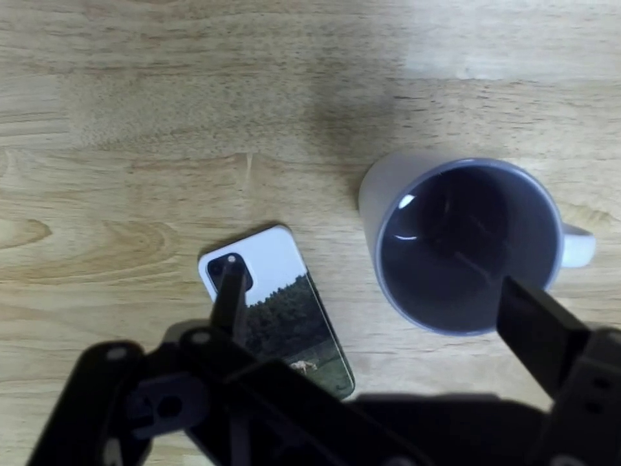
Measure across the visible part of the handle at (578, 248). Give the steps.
Actual span ≈ 2.0 cm
Endpoints: (578, 266), (579, 227)
Span in pixels = √((579 - 578)² + (266 - 227)²) = 39 px
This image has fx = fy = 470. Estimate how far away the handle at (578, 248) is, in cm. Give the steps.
Distance from the camera = focal length · actual span / span in pixels = 470 · 2.0 / 39 = 24.1 cm
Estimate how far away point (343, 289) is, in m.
0.357
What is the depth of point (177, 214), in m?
0.345
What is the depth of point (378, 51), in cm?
31.1
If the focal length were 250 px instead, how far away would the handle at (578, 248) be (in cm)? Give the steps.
Distance from the camera = focal length · actual span / span in pixels = 250 · 2.0 / 39 = 12.8 cm
